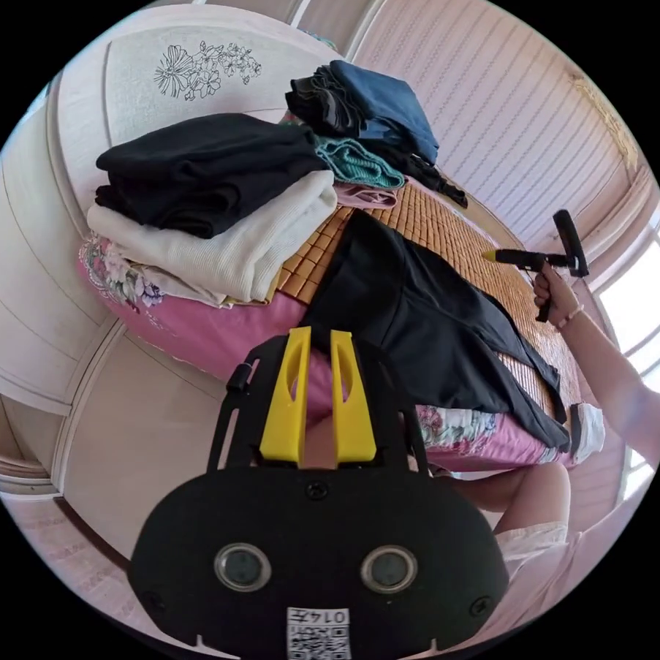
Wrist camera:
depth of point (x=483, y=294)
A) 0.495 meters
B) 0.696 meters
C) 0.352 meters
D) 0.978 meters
A
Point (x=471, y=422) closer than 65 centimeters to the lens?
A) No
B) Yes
B
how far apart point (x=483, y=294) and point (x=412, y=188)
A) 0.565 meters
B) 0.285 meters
A
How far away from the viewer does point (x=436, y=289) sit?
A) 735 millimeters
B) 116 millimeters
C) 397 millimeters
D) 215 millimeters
C
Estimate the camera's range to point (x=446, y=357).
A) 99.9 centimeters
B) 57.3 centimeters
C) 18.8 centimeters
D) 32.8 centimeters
D
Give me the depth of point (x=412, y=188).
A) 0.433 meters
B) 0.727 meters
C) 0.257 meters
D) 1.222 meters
B
